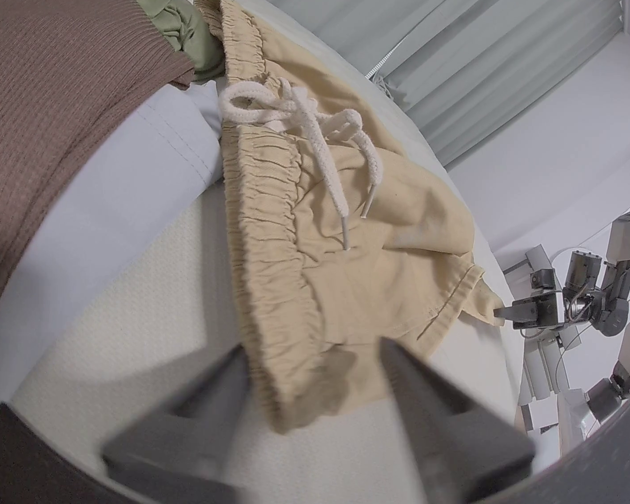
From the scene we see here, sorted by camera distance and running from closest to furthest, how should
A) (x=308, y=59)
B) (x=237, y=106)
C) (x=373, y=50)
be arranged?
(x=237, y=106), (x=308, y=59), (x=373, y=50)

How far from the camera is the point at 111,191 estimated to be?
0.064 metres

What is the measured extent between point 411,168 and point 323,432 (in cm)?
17.4

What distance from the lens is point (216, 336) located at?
8.4cm

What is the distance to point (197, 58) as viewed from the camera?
4.74 inches

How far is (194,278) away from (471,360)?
303 mm

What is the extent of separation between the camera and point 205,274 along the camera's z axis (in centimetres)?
9.0

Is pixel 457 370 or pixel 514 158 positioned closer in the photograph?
pixel 457 370

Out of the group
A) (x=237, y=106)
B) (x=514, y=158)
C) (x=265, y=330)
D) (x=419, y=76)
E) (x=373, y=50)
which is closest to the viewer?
(x=265, y=330)

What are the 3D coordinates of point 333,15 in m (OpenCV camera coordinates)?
(0.087, -1.075, 0.724)

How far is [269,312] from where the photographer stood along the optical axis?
84 millimetres

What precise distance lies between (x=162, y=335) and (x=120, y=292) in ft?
0.069

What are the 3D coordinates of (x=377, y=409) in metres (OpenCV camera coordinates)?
(0.035, 0.090, 0.117)

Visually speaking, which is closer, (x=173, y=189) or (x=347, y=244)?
(x=173, y=189)

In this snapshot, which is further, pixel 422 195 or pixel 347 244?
pixel 422 195

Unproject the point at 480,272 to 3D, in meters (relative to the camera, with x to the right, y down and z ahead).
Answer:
(0.180, 0.027, 0.220)

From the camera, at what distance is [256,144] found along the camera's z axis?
9.5cm

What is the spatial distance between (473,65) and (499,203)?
1.243 metres

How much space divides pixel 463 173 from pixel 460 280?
2.190 meters

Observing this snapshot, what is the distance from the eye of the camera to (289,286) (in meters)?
0.095

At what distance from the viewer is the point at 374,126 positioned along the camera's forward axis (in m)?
0.174

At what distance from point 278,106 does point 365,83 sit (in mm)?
982

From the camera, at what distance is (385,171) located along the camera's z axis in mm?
135
